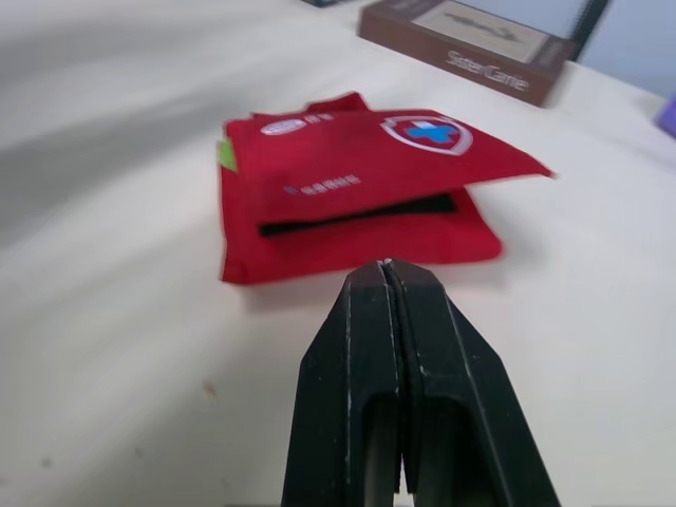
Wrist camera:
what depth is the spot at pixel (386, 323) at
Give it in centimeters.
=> Roughly 6.8 centimeters.
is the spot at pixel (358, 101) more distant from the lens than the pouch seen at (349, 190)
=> yes
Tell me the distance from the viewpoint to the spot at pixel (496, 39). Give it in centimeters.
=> 51.5 centimeters, roughly.
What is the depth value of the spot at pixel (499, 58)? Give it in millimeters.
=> The depth is 481 millimeters.
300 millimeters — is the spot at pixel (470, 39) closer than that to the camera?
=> no
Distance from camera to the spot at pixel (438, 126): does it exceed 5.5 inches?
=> yes
